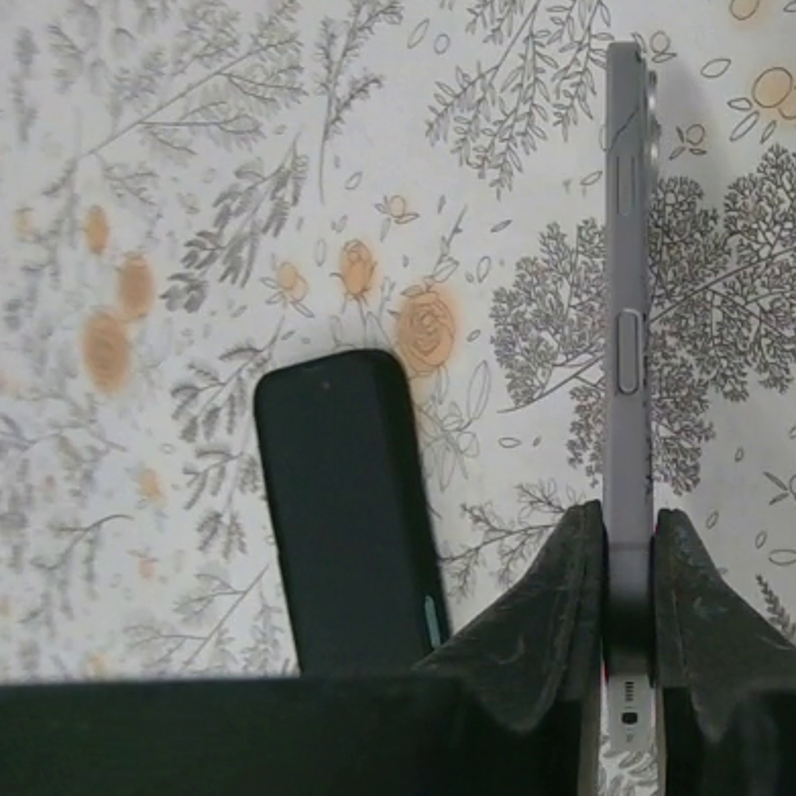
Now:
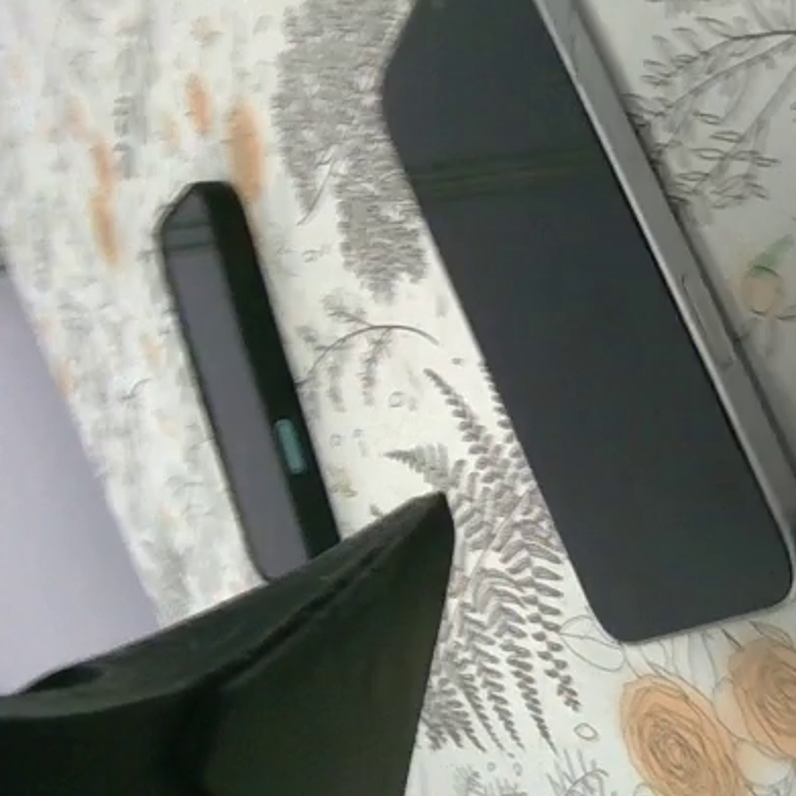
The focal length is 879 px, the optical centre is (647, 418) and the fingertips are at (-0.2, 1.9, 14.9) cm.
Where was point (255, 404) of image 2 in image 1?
[395, 578]
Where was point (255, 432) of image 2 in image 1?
[378, 610]
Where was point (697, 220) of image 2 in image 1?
out of view
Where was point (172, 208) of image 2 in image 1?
[284, 363]
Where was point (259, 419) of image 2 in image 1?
[396, 594]
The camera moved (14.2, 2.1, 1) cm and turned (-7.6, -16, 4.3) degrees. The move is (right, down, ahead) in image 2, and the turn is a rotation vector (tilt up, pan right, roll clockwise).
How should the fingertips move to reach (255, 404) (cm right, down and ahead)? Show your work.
Match in image 1: (395, 578)
Lens distortion: small
Without the rotation = (395, 578) rotated by (7.6, 16, -4.3) degrees = (657, 464)
Shift in x = 657 - 255 = 402 px
Pixels from centre = 657 - 647 = 10 px
Depth = (focal length * move right - pixels from centre * move ahead) / shift = (879 * 14.2 - 10 * 1) / 402 = (12481.8 - 10) / 402 = 12471.8 / 402 = 31.0 cm
Right of the camera = (x - centre x) * depth / focal length = (255 - 647) * 31.0 / 879 = -13.8 cm
Down from the camera = (y - centre y) * depth / focal length = (404 - 418) * 31.0 / 879 = -0.5 cm
Offset = (right, down, depth) - fingertips = (-13.8, -0.5, 31.0) - (-0.2, 1.9, 14.9) = (-13.6, -2.4, 16.1) cm
Between the fingers? no
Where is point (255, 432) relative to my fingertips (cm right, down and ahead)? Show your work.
Match in image 1: (378, 610)
Lens distortion: small
Without the rotation = (378, 610) rotated by (7.6, 16, -4.3) degrees = (644, 494)
Shift in x = 644 - 255 = 389 px
Pixels from centre = 644 - 647 = -3 px
Depth = (focal length * move right - pixels from centre * move ahead) / shift = (879 * 14.2 - (-3) * 1) / 389 = (12481.8 - (-3)) / 389 = 12484.8 / 389 = 32.1 cm
Right of the camera = (x - centre x) * depth / focal length = (255 - 647) * 32.1 / 879 = -14.3 cm
Down from the camera = (y - centre y) * depth / focal length = (432 - 418) * 32.1 / 879 = 0.5 cm
Offset = (right, down, depth) - fingertips = (-14.3, 0.5, 32.1) - (-0.2, 1.9, 14.9) = (-14.1, -1.4, 17.2) cm
Between the fingers? no
